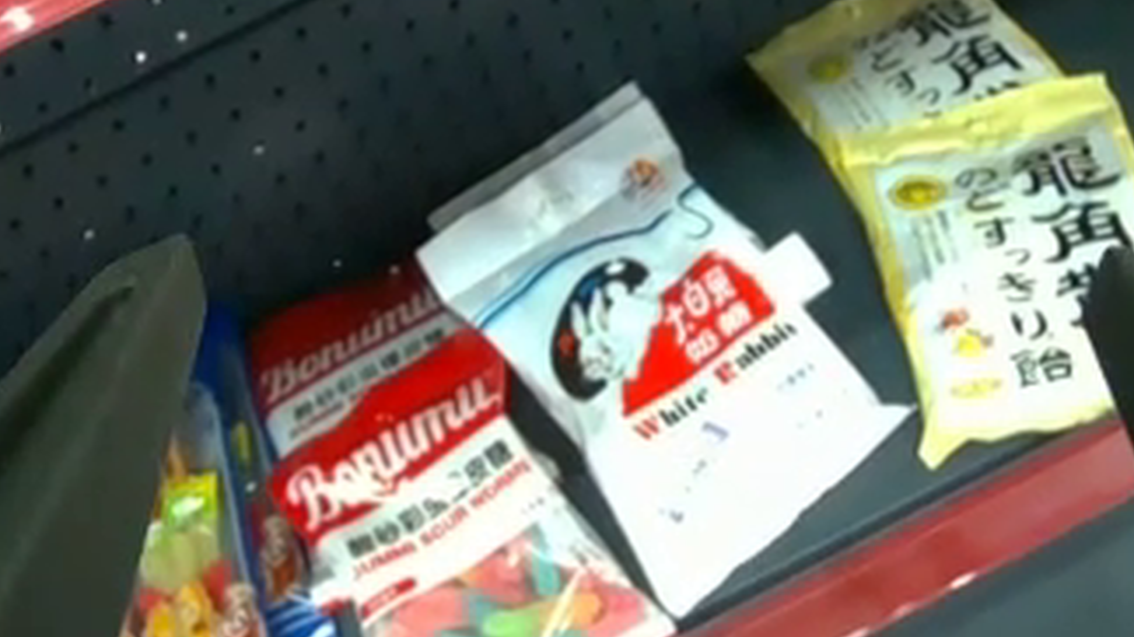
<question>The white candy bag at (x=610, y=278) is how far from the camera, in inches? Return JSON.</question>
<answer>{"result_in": 21.3}</answer>
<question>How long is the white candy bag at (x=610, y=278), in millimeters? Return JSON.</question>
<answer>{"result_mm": 210}</answer>
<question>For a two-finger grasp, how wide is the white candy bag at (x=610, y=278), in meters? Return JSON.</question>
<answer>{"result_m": 0.124}</answer>
